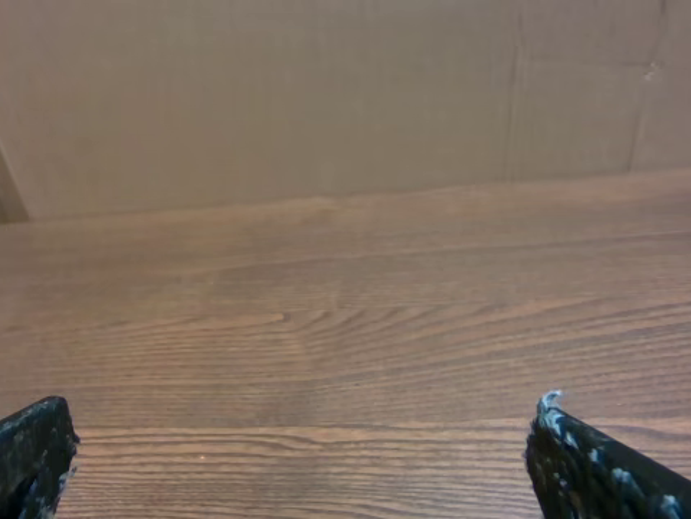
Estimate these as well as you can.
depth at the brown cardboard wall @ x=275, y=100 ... 22.4 in
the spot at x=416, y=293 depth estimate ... 16.5 in
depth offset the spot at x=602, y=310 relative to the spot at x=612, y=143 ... -8.3 in
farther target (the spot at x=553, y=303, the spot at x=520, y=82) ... the spot at x=520, y=82
